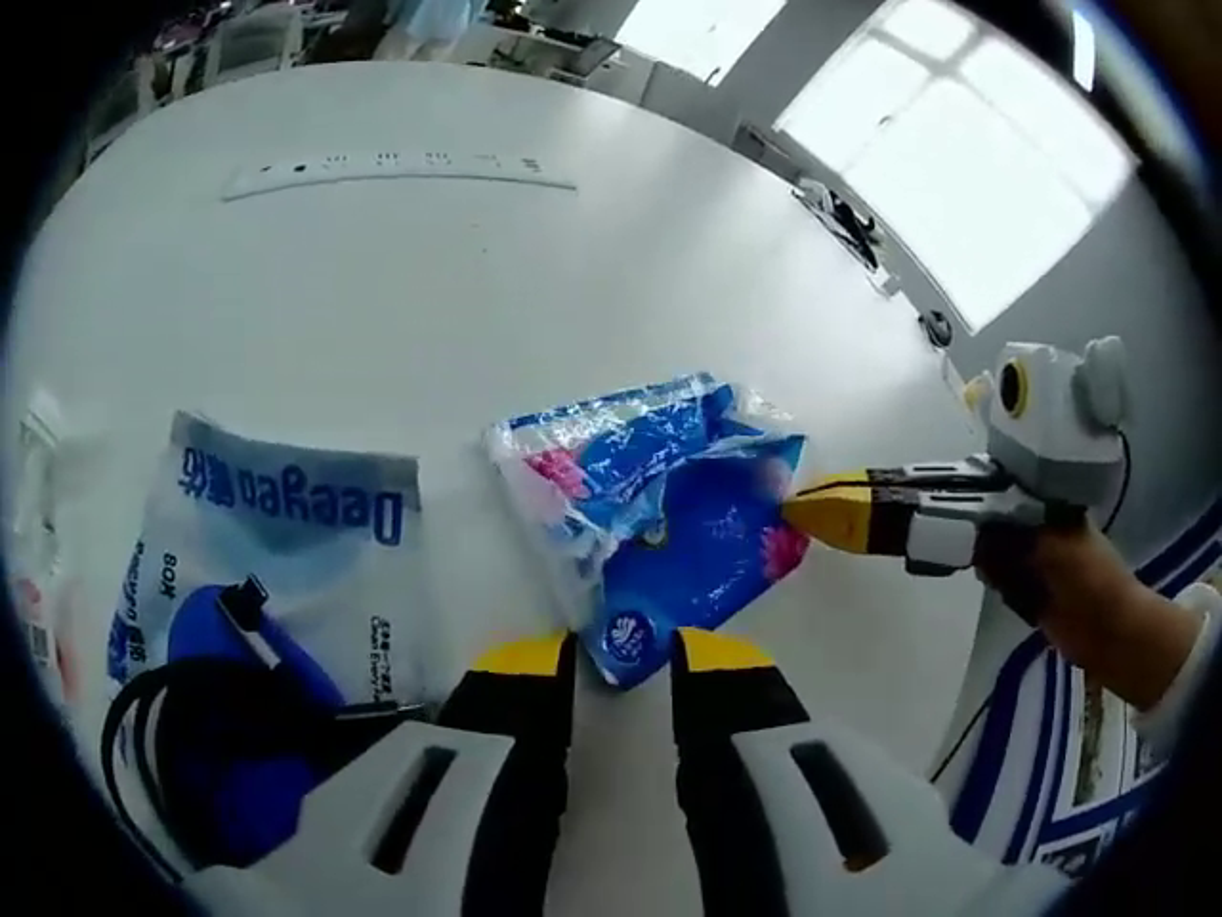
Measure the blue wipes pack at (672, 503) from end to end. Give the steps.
Actual size ≈ 11.0 cm
Endpoints: (621, 392), (726, 620)
Apparent size = √((726 − 621)² + (620 − 392)²) = 251 px
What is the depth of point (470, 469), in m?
0.14
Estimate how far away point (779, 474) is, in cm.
18.5
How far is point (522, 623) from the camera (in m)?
0.12
